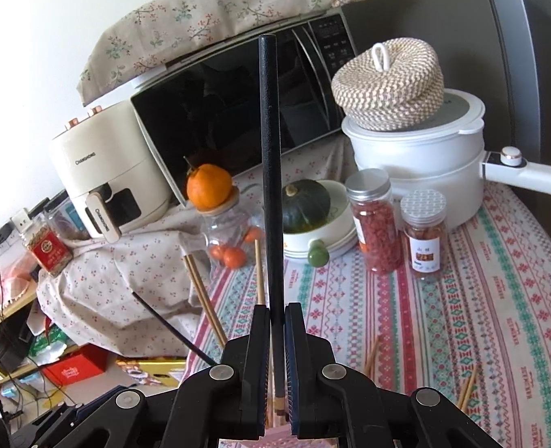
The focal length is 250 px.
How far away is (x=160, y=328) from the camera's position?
0.76 meters

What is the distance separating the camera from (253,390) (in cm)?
7.2

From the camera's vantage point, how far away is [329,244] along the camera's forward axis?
44.7cm

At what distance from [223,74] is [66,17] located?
0.67 meters

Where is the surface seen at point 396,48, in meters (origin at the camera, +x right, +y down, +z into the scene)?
(0.183, -0.268, 0.371)

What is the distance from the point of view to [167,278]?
0.66 meters

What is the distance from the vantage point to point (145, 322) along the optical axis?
73.4 cm

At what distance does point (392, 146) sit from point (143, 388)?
90.1cm

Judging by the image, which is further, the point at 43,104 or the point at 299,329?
the point at 43,104

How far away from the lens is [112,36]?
0.39 m

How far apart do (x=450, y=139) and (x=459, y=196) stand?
95mm

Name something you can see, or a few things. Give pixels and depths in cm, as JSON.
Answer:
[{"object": "bowl", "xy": [337, 226], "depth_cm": 44.2}, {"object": "black chopstick", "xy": [272, 185], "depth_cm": 10.1}]

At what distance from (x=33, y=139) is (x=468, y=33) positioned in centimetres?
120.1

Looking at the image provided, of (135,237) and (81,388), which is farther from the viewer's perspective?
(81,388)

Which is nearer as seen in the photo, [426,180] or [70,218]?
[426,180]

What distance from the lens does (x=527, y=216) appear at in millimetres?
367

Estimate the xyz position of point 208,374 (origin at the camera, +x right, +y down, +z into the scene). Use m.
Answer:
(-0.019, 0.042, 0.075)

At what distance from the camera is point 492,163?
348 millimetres
